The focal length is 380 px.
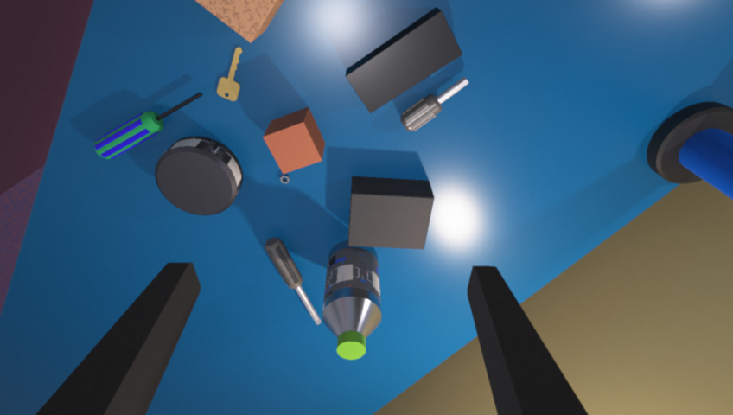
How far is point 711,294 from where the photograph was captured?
0.47 m

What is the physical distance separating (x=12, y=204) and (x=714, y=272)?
2.00 metres

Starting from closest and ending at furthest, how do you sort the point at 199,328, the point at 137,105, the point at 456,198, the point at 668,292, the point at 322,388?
1. the point at 137,105
2. the point at 456,198
3. the point at 668,292
4. the point at 199,328
5. the point at 322,388

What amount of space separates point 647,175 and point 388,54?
34.4 cm

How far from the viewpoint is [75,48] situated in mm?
983

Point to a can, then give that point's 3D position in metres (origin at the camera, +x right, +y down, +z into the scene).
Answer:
(199, 175), at (-0.175, -0.033, 0.402)

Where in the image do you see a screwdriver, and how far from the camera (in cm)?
[428, 107], 38.0 cm

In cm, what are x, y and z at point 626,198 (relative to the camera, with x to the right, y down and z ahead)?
(31.7, -1.1, 46.8)

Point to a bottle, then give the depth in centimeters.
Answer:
[352, 297], 41.4 centimeters

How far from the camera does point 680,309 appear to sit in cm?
48.9

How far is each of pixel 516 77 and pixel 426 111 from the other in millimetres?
98

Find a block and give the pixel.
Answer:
(295, 140)

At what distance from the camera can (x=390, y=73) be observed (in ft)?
1.17

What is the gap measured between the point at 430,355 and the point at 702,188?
464 millimetres

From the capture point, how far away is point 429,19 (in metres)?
0.33

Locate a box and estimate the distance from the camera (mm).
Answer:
(389, 213), 427 mm

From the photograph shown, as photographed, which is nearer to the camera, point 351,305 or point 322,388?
point 351,305

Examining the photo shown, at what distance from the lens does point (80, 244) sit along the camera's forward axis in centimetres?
49.4

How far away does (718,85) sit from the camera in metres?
0.39

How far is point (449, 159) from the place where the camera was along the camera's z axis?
435mm

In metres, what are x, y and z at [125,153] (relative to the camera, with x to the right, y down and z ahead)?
(-0.266, -0.060, 0.425)

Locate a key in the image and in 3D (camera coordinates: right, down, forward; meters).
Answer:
(230, 81), at (-0.135, -0.125, 0.381)

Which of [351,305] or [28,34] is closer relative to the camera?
[351,305]
